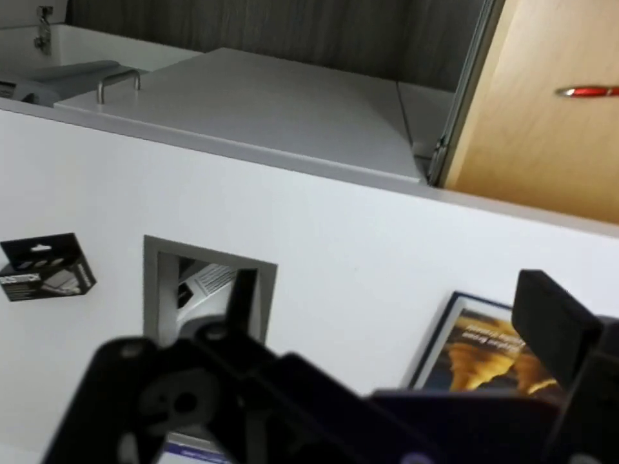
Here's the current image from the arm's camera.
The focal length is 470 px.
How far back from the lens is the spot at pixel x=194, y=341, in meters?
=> 0.112 m
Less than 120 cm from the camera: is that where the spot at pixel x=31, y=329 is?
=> yes
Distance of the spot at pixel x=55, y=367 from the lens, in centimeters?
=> 67.1 cm
